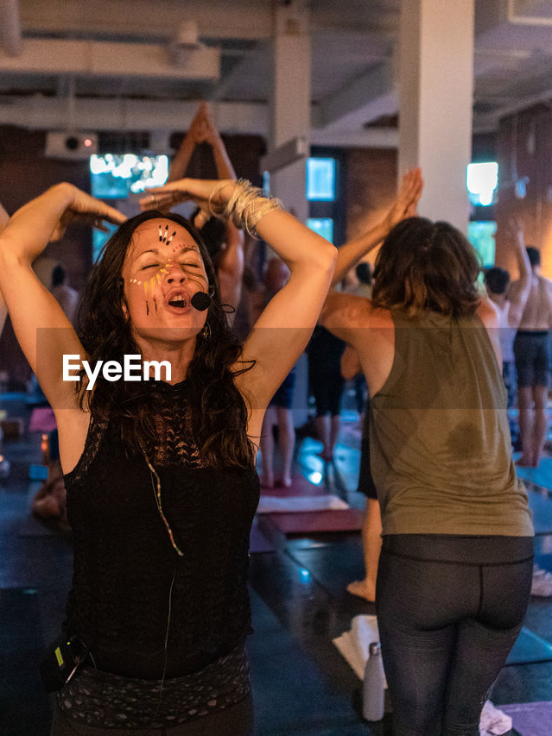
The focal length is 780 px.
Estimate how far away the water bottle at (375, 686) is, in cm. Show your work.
Endpoints: (377, 641), (371, 722)
Real size: about 28.6 cm
Apparent size = sqrt((377 - 371)^2 + (722 - 641)^2) = 81 px
Distance = focal length * real size / apparent size = 780 * 28.6 / 81 = 275.4 cm
